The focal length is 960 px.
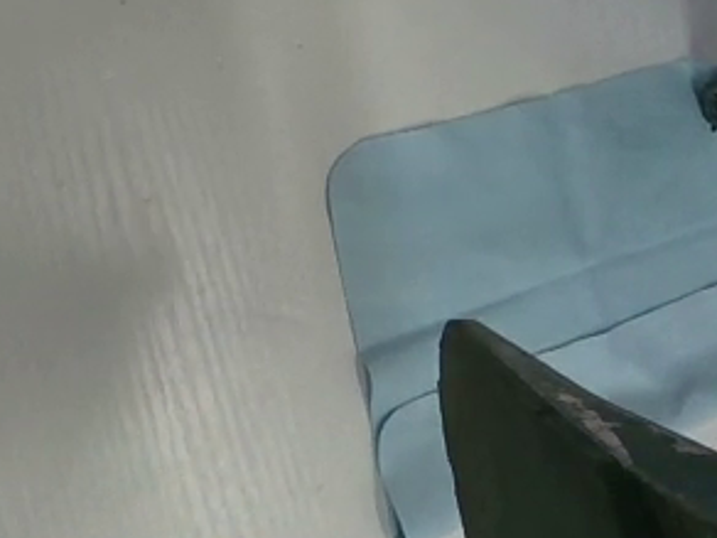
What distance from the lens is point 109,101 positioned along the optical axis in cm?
19.6

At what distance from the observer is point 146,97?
0.657 feet

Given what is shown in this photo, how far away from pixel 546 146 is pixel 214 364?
0.10m

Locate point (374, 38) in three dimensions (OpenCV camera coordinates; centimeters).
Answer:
(0.3, -5.4, 22.5)

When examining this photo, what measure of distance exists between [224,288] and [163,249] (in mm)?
17

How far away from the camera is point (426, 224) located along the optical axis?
23.6 cm

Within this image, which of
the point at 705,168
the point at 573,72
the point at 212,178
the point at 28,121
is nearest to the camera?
the point at 28,121

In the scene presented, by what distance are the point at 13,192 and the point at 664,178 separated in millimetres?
172

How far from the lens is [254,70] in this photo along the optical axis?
212 mm

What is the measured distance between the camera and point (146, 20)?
0.652ft

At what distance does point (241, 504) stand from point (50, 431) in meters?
0.05

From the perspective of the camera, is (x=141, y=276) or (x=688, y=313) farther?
(x=688, y=313)

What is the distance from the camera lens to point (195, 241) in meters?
0.21

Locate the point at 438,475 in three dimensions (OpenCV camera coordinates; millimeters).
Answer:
(19, 50, 244)

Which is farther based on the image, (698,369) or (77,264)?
(698,369)

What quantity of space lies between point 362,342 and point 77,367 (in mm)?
68

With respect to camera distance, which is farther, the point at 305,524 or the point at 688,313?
the point at 688,313

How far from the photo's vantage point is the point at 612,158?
0.26m

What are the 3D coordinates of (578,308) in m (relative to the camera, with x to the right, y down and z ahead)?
(0.056, 0.010, 0.260)

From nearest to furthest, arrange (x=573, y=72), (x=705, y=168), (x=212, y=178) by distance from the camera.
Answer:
(x=212, y=178)
(x=573, y=72)
(x=705, y=168)

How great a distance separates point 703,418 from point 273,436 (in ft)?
0.43

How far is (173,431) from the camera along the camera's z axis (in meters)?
0.21

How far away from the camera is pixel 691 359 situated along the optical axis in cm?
28.1
